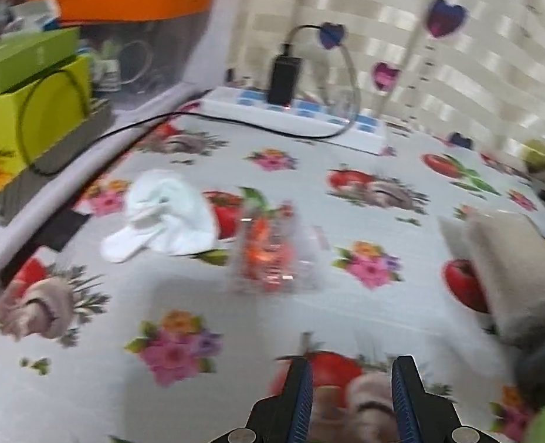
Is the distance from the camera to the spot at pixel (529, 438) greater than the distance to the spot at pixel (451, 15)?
No
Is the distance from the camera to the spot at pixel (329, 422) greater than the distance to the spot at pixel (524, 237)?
No
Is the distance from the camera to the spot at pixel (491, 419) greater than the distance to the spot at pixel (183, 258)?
No
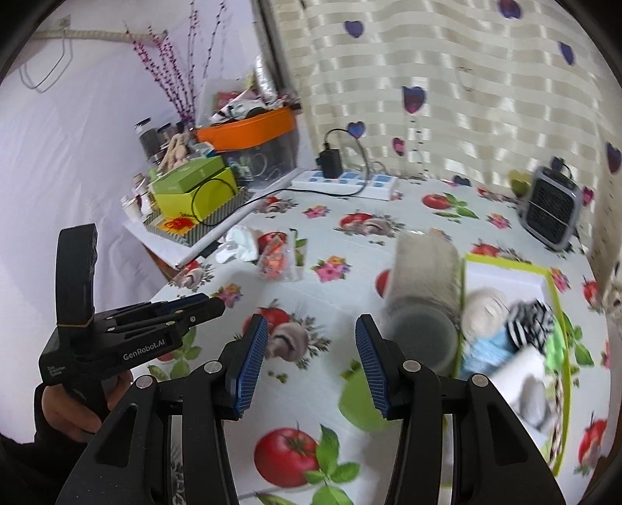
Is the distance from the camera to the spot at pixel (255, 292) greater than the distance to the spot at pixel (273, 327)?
Yes
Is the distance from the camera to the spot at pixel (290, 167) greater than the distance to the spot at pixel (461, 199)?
Yes
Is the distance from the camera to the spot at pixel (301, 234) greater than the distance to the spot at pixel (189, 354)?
Yes
